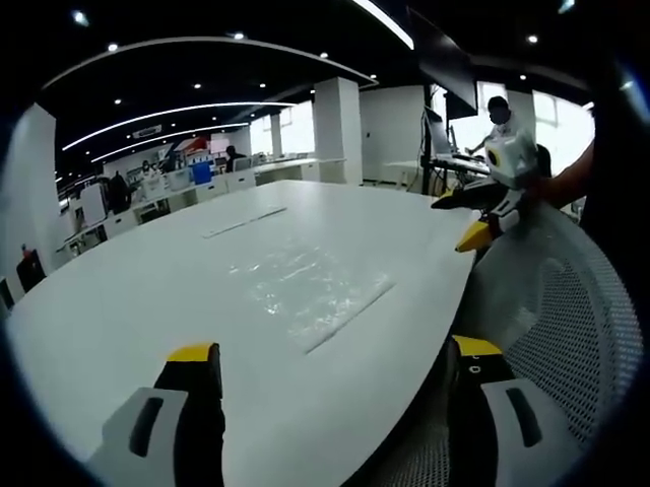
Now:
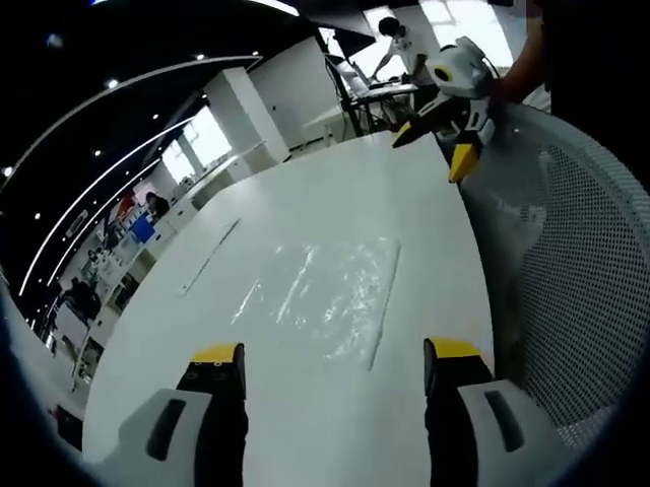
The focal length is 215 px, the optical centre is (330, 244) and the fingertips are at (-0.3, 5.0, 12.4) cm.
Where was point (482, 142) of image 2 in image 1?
[501, 227]
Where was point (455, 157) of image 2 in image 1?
[468, 231]
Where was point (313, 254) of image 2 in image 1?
[322, 260]
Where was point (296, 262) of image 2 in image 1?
[307, 259]
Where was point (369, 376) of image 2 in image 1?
[303, 358]
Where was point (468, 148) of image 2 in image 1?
[483, 227]
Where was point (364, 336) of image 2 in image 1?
[317, 332]
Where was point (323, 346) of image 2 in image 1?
[283, 323]
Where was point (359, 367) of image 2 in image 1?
[298, 349]
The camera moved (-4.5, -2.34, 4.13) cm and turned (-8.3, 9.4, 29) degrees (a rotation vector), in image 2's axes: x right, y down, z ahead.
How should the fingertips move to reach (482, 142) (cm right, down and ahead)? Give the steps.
In image 1: (501, 227)
Lens distortion: too large to triangulate
Depth by eye ≈ 18.9 cm
Right of the camera ≈ 18.4 cm
Down from the camera ≈ -12.3 cm
From the fingertips = (right, down, depth) - fingertips = (18.4, -12.3, 18.9) - (-0.3, 5.0, 12.4) = (18.7, -17.3, 6.5) cm
Between the fingers? no
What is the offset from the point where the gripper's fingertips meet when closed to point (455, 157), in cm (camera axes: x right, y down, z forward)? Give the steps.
In image 1: (468, 231)
Lens distortion: too large to triangulate
Depth by eye ≈ 20.2 cm
Right of the camera ≈ 14.4 cm
Down from the camera ≈ -9.9 cm
From the fingertips = (right, down, depth) - fingertips = (14.4, -9.9, 20.2) - (-0.3, 5.0, 12.4) = (14.7, -14.9, 7.8) cm
Between the fingers? no
